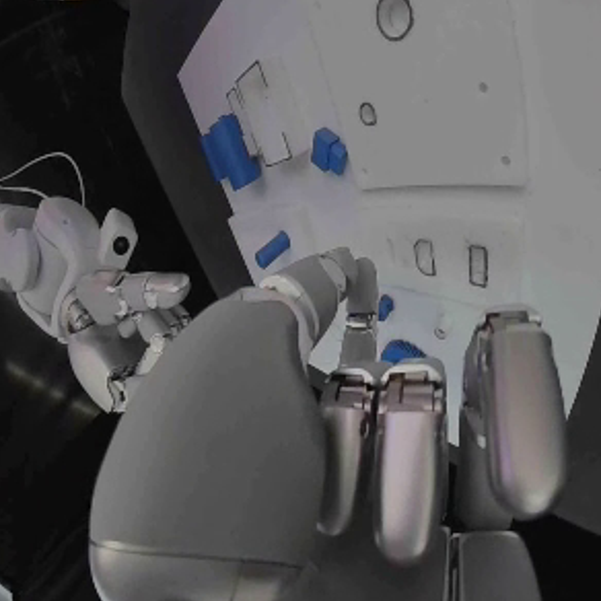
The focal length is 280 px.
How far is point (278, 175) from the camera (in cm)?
25.1
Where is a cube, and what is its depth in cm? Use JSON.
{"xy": [324, 157], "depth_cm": 18.3}
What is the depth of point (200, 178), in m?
0.38
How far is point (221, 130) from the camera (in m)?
0.23
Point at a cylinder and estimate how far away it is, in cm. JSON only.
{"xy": [225, 153], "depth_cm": 24.0}
